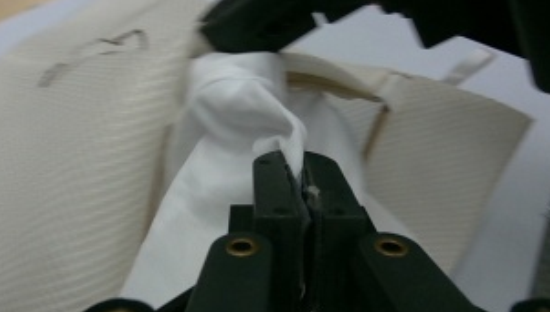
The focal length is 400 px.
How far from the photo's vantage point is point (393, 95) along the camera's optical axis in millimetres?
236

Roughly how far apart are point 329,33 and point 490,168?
243mm

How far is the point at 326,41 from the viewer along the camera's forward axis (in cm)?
40.3

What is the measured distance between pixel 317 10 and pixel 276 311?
0.113 meters

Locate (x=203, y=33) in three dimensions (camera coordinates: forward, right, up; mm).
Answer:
(143, -26, 44)

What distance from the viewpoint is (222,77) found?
130mm

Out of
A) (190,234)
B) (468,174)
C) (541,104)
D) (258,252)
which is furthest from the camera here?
(541,104)

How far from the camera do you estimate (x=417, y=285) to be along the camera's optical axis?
0.205 feet

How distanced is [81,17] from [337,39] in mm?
257

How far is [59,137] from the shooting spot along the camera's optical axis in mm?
284

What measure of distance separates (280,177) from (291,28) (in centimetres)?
7.5

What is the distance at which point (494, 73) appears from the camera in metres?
0.397

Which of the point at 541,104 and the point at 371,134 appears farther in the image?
the point at 541,104

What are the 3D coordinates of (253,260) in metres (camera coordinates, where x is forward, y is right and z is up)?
(0.067, -0.004, -0.018)

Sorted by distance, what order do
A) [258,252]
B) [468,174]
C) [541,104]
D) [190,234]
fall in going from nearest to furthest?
1. [258,252]
2. [190,234]
3. [468,174]
4. [541,104]

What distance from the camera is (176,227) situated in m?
0.126

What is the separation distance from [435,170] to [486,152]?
1.08 inches

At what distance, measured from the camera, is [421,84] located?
0.232m

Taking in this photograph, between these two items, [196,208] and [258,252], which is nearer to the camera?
[258,252]

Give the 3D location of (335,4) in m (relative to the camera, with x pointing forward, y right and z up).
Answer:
(0.150, 0.023, 0.057)

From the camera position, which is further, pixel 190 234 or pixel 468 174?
pixel 468 174

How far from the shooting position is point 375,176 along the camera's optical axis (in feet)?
0.796

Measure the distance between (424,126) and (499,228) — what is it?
4.21 inches
